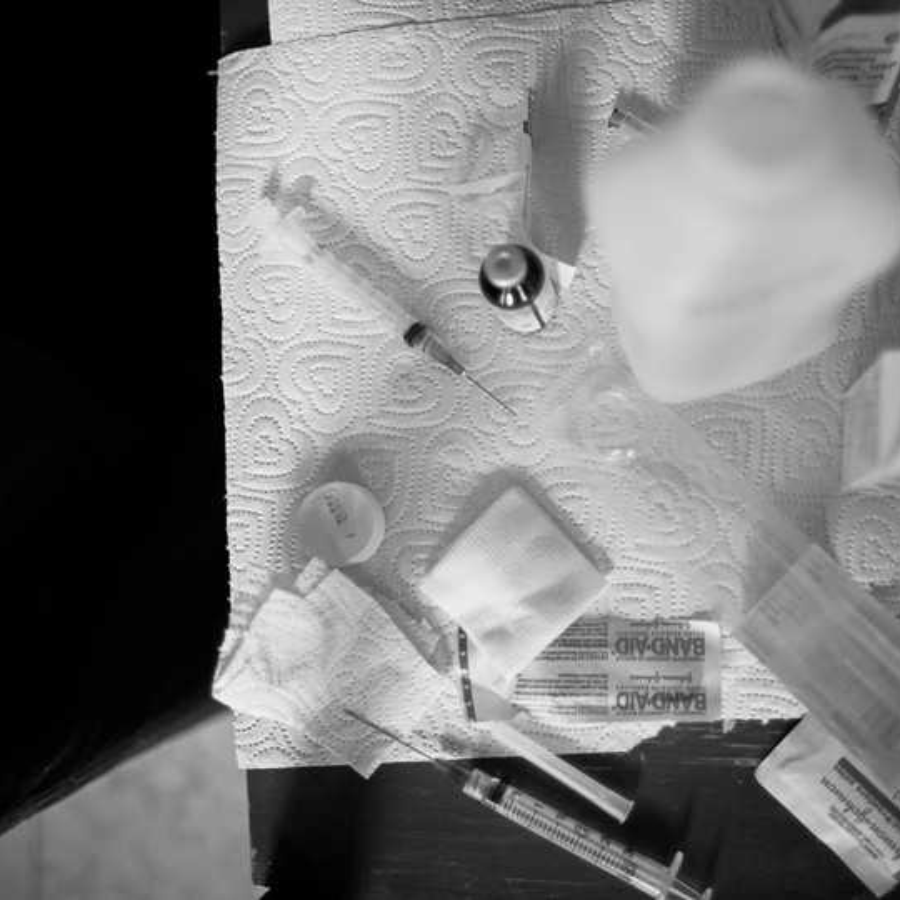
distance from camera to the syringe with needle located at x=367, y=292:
39.6 centimetres.
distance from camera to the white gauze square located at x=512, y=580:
38.3 centimetres.
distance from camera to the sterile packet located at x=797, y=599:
37.0 centimetres.
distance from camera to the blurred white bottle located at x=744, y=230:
29.5 centimetres.
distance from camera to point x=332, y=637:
38.9 centimetres.
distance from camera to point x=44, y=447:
39.4 centimetres.
